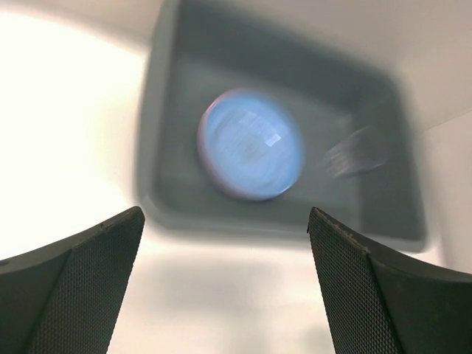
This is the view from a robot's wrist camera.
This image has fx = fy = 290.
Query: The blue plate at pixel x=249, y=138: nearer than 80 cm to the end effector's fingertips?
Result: yes
